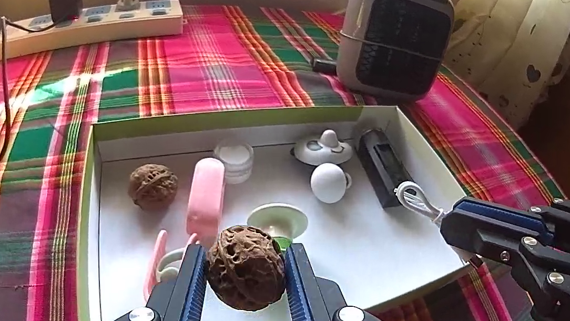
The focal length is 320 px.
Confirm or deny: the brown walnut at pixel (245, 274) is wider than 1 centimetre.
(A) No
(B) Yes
B
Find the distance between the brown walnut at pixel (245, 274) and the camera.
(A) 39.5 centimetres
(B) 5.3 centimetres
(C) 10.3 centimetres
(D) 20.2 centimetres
C
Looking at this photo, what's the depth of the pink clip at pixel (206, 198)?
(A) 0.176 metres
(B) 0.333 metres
A
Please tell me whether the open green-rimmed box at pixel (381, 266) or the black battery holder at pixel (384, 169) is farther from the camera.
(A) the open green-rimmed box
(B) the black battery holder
B
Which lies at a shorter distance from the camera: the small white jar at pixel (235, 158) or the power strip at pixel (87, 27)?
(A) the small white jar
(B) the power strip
A
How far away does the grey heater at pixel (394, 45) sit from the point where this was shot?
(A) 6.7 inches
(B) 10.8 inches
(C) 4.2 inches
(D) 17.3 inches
B
